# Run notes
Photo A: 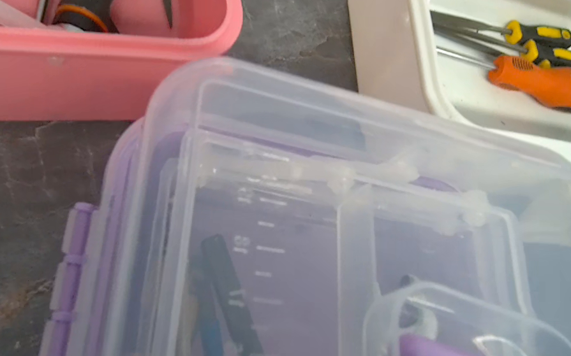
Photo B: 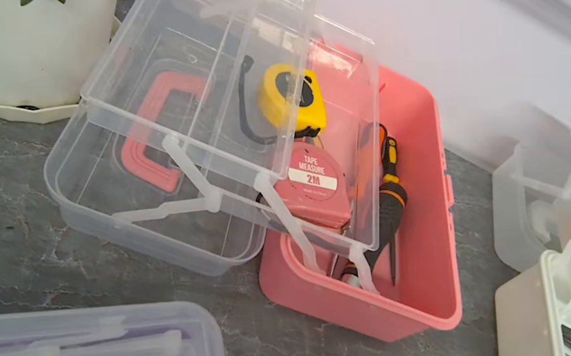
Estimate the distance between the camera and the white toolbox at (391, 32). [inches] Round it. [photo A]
10
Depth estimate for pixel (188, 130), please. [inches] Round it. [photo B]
10
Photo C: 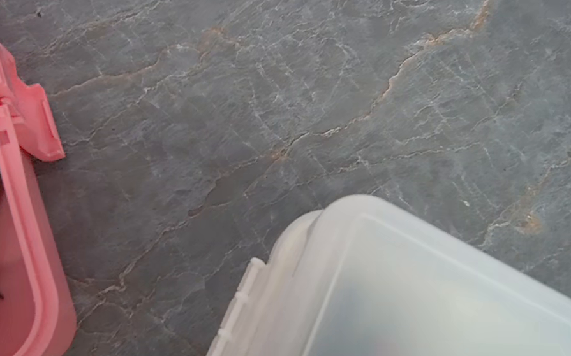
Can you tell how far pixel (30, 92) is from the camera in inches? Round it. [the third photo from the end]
7
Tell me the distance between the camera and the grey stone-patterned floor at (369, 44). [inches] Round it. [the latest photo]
13
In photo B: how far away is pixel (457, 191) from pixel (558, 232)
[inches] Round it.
5
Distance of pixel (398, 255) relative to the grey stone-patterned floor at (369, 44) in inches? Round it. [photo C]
9
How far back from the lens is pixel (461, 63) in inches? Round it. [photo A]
13
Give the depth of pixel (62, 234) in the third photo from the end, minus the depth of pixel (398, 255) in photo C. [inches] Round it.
2
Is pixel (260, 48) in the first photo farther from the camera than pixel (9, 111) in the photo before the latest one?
No
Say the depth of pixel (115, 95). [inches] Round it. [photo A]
7
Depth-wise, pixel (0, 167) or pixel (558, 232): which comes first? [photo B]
pixel (0, 167)
